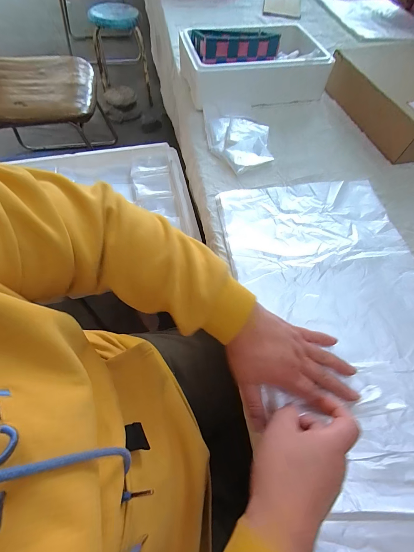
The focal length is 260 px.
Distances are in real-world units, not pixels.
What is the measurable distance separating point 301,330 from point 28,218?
325 mm

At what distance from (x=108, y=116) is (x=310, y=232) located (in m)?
1.452

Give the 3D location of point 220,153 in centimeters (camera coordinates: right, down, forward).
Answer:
(2.7, -25.0, 52.7)

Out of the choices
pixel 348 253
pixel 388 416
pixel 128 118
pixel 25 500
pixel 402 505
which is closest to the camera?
pixel 25 500

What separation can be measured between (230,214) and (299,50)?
0.453 meters

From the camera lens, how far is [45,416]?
0.568 feet

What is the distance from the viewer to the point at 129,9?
4.090ft

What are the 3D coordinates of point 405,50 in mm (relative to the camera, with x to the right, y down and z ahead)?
(416, -473, 543)

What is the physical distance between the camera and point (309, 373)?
0.315 m

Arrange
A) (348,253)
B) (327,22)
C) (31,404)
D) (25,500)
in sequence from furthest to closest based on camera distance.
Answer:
1. (327,22)
2. (348,253)
3. (31,404)
4. (25,500)

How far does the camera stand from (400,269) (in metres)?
0.414

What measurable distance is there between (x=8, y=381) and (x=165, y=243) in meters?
0.177

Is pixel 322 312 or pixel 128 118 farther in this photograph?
pixel 128 118

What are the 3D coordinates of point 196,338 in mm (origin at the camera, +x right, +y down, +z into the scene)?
(-18, 107, 442)

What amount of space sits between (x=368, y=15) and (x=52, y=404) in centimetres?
139.6

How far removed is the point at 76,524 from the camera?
162mm

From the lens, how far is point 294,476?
21.8 centimetres

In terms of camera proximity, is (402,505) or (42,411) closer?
(42,411)

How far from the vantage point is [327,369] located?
327 millimetres

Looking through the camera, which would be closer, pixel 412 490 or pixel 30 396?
pixel 30 396

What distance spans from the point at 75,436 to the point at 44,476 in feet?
0.091

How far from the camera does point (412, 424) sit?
0.314m

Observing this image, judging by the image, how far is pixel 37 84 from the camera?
94.4 cm
